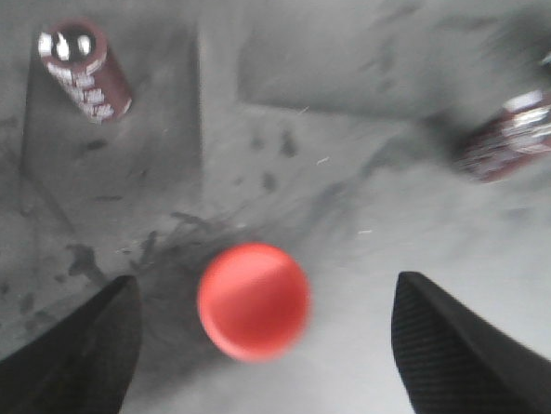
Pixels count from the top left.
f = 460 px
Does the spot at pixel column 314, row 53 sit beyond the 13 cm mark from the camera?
yes
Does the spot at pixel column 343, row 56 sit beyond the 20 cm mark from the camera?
yes
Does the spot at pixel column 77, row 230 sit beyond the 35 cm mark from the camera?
no
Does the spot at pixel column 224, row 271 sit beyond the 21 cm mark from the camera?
no
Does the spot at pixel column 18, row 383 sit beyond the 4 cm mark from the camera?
yes
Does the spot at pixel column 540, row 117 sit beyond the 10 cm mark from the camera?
yes
